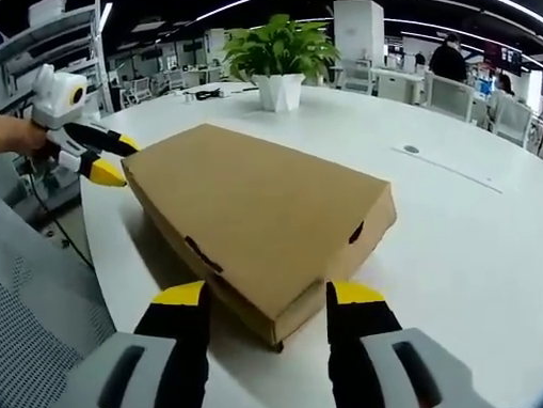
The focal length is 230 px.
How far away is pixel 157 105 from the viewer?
1.11m

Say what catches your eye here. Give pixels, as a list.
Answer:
- grey mesh chair (10, 306)

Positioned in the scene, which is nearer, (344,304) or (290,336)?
(344,304)

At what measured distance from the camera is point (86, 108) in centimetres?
146.3

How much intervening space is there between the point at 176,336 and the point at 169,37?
7.61 metres

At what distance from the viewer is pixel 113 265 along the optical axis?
9.03 inches

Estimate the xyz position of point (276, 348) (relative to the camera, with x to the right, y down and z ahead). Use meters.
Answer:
(0.005, 0.122, 0.161)

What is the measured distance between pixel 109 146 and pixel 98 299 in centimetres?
21.6

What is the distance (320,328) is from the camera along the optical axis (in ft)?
0.57

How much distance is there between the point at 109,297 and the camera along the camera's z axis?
0.19 metres

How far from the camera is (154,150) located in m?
0.24

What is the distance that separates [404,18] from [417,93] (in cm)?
377.0

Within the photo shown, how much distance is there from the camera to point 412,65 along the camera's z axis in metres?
3.67

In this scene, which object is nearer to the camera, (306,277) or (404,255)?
(306,277)

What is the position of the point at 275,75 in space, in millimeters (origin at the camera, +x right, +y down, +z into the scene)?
(15, -392, 608)

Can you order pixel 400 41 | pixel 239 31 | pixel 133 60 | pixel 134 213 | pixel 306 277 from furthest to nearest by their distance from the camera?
pixel 133 60
pixel 400 41
pixel 239 31
pixel 134 213
pixel 306 277

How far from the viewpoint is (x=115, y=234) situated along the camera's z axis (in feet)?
0.90

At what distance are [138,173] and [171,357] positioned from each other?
202mm
